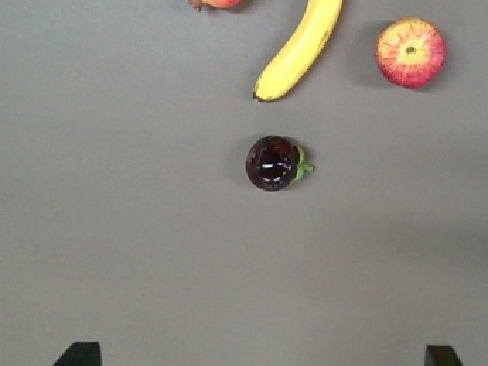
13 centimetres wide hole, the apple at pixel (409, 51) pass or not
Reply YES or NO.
YES.
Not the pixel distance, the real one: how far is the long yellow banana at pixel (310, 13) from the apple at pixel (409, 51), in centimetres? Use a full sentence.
The actual distance between the long yellow banana at pixel (310, 13) and the apple at pixel (409, 51) is close to 11.2 centimetres.
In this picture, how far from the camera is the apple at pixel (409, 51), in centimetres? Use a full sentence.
The z-distance from the camera to the apple at pixel (409, 51) is 54.6 centimetres.
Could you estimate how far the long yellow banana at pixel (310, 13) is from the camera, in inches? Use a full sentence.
Along the camera's viewing axis, the long yellow banana at pixel (310, 13) is 22.6 inches out.
